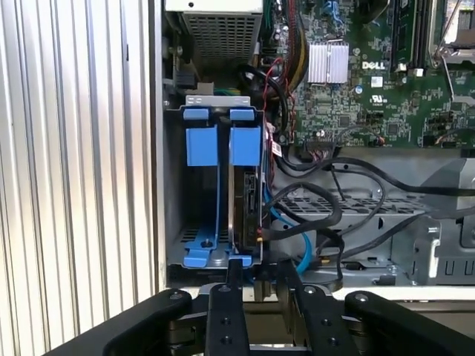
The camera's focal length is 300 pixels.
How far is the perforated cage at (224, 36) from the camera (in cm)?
23.3
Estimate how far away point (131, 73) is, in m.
0.35
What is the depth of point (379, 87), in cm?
33.4
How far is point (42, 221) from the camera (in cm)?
36.2
